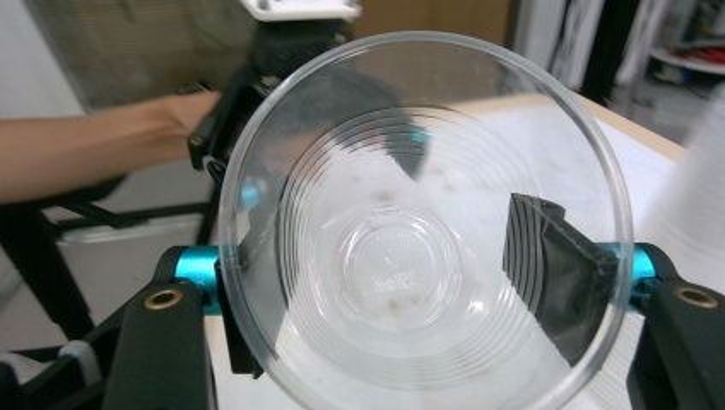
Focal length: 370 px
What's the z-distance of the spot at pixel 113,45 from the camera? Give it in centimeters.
Roughly 192.2 centimeters.

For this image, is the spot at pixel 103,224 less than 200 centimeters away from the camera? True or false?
True.

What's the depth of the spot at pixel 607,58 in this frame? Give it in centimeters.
Roughly 117.0 centimeters.

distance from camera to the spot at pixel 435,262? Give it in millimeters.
Roughly 120 millimeters.

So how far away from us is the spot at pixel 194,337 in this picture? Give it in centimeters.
Roughly 5.7 centimeters.

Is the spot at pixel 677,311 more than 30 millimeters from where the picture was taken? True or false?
True.

